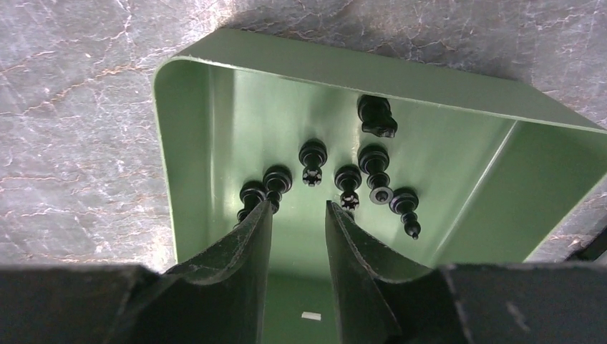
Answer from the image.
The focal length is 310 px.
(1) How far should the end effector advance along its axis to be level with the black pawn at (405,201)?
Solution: about 3.1 centimetres
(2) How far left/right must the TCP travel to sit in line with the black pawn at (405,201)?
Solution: right 7.0 centimetres
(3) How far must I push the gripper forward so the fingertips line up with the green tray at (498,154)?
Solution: about 4.3 centimetres
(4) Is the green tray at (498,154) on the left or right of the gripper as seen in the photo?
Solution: right
